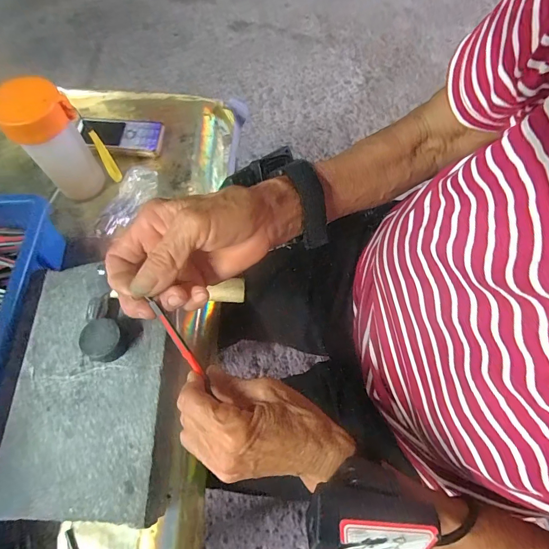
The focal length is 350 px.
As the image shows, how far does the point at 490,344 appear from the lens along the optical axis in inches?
8.38

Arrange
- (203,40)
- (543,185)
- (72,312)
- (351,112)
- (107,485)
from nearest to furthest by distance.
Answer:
1. (543,185)
2. (107,485)
3. (72,312)
4. (351,112)
5. (203,40)

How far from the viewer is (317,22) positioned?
1.600 meters

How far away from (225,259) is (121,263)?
0.222 feet

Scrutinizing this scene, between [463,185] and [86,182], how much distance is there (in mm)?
437

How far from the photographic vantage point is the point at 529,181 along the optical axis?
7.71 inches

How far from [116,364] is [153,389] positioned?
44mm

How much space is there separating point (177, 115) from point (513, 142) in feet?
1.562

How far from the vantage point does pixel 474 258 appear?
0.224 metres

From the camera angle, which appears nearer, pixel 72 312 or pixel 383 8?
pixel 72 312

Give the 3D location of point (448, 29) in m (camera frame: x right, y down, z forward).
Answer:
(0.700, -0.978, 1.516)

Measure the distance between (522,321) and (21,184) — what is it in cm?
59.3

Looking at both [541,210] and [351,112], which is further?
[351,112]

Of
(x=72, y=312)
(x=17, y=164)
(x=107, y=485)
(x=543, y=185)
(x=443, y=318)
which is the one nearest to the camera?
(x=543, y=185)

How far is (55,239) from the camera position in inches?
17.16

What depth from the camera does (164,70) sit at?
1.451 m

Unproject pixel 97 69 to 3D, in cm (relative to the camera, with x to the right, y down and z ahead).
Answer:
(-69.9, -80.3, 145.8)

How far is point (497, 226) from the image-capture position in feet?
0.701

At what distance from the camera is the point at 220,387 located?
0.249m

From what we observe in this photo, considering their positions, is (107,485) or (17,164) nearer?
(107,485)

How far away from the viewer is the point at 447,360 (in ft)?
0.799

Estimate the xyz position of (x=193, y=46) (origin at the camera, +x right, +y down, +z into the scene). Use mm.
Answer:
(-328, -917, 1509)

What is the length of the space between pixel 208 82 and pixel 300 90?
35.6 centimetres
